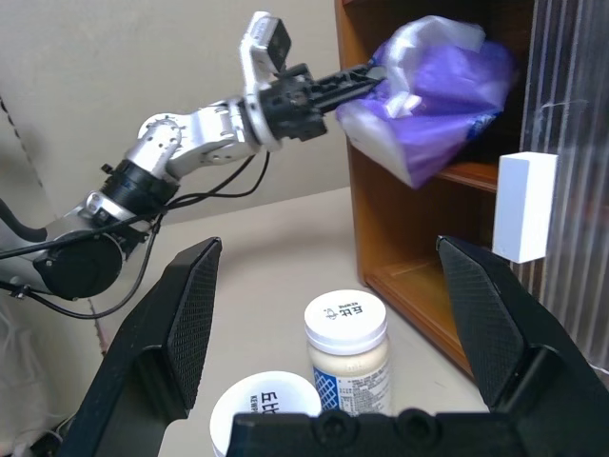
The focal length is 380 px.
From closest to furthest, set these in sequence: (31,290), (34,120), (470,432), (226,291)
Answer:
(470,432), (31,290), (226,291), (34,120)

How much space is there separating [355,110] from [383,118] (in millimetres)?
38

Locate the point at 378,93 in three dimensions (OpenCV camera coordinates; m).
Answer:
(0.061, -0.105, 0.292)

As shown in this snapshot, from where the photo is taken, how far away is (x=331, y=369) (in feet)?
0.738

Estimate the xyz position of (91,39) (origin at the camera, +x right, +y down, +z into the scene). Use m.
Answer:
(-0.439, -0.398, 0.782)

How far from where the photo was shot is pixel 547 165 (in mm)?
173

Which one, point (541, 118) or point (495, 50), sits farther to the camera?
point (495, 50)

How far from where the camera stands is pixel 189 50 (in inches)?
32.46

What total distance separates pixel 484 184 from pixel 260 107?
0.202 meters

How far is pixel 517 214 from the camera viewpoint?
18.1 centimetres

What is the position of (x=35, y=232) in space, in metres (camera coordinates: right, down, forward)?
(-0.233, 0.004, 0.327)

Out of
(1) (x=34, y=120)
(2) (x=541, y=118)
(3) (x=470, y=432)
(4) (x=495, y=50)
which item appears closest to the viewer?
(3) (x=470, y=432)

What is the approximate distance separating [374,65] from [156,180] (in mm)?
222

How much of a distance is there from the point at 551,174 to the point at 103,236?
0.343 metres

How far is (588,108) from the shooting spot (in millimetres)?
156

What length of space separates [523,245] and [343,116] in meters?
0.183

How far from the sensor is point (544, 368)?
67mm

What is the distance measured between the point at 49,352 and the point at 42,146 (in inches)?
18.99

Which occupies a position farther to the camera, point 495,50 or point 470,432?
point 495,50

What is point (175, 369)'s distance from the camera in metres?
0.071

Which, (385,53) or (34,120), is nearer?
(385,53)

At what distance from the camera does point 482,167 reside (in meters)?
0.238

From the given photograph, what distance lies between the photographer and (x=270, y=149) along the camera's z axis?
1.163 feet
